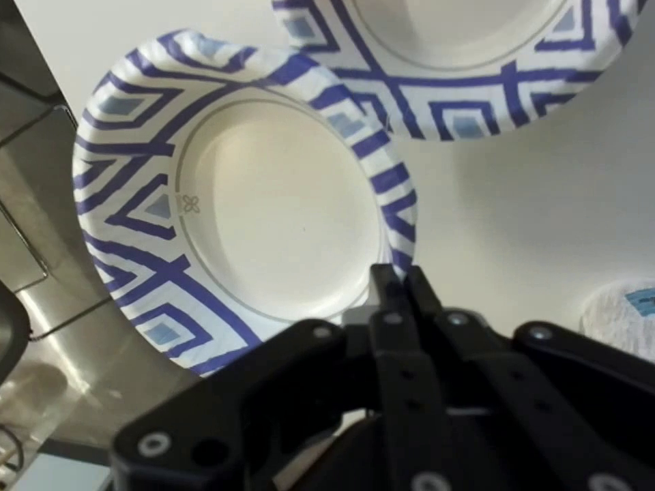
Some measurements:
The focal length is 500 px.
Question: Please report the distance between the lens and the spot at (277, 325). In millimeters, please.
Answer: It's roughly 235 millimeters from the lens.

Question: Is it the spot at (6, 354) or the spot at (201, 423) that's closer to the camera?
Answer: The spot at (201, 423), by the look of it.

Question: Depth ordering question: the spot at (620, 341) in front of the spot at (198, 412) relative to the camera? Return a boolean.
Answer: False

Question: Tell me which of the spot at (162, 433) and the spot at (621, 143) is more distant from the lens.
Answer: That would be the spot at (621, 143).

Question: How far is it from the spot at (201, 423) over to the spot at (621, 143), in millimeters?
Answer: My estimate is 236 millimeters.

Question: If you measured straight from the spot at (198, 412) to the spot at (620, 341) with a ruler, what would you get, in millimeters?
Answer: Close to 230 millimeters.

